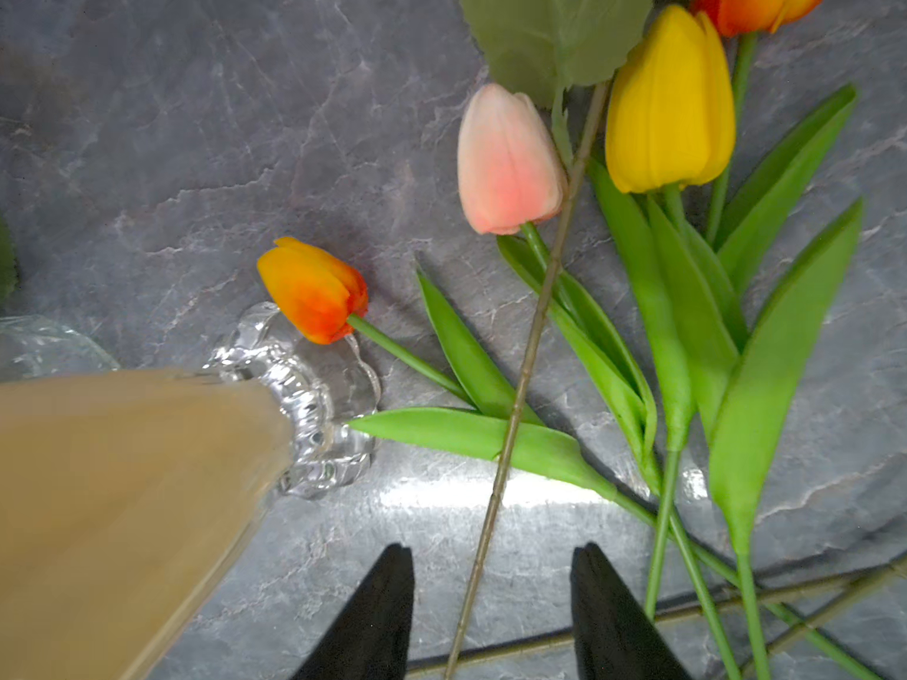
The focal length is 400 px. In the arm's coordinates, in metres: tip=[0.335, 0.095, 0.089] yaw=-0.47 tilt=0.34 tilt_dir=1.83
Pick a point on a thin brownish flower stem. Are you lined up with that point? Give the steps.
Thin brownish flower stem: at (523, 392)
Where the gripper would land: (528, 445)
Offset right in the image ≈ -0.001 m
Offset up in the image ≈ 0.023 m
Image right, in the arm's axes = (cos(yaw), sin(yaw)) = (cos(-0.47), sin(-0.47)) = (0.892, -0.453)
Image up, in the arm's axes = (-sin(yaw), cos(yaw)) = (0.453, 0.892)
Move = offset right × image right + offset up × image up = -0.001 × (0.892, -0.453) + 0.023 × (0.453, 0.892) = (0.010, 0.021) m
Target = tip + move = (0.335, 0.095) + (0.010, 0.021) = (0.345, 0.116) m
Length of the move = √(0.010² + 0.021²) = 0.023 m
Lined up (within 0.02 m)? 0.023 ≥ 0.02, so no
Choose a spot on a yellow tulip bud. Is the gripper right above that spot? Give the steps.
Yellow tulip bud: at (670, 103)
Where the gripper would land: (528, 445)
Offset right in the image ≈ 0.038 m
Offset up in the image ≈ 0.107 m
Image right, in the arm's axes = (cos(yaw), sin(yaw)) = (cos(-0.47), sin(-0.47)) = (0.892, -0.453)
Image up, in the arm's axes = (-sin(yaw), cos(yaw)) = (0.453, 0.892)
Move = offset right × image right + offset up × image up = 0.038 × (0.892, -0.453) + 0.107 × (0.453, 0.892) = (0.082, 0.078) m
Target = tip + move = (0.335, 0.095) + (0.082, 0.078) = (0.417, 0.173) m
Length of the move = √(0.082² + 0.078²) = 0.113 m
Lined up (within 0.02 m)? 0.113 ≥ 0.02, so no
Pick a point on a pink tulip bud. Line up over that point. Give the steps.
Pink tulip bud: at (505, 165)
Where the gripper would land: (528, 445)
Offset right in the image ≈ -0.009 m
Offset up in the image ≈ 0.094 m
Image right, in the arm's axes = (cos(yaw), sin(yaw)) = (cos(-0.47), sin(-0.47)) = (0.892, -0.453)
Image up, in the arm's axes = (-sin(yaw), cos(yaw)) = (0.453, 0.892)
Move = offset right × image right + offset up × image up = -0.009 × (0.892, -0.453) + 0.094 × (0.453, 0.892) = (0.035, 0.088) m
Target = tip + move = (0.335, 0.095) + (0.035, 0.088) = (0.370, 0.183) m
Length of the move = √(0.035² + 0.088²) = 0.095 m
Lined up before the move (within 0.02 m)? 0.095 ≥ 0.02, so no
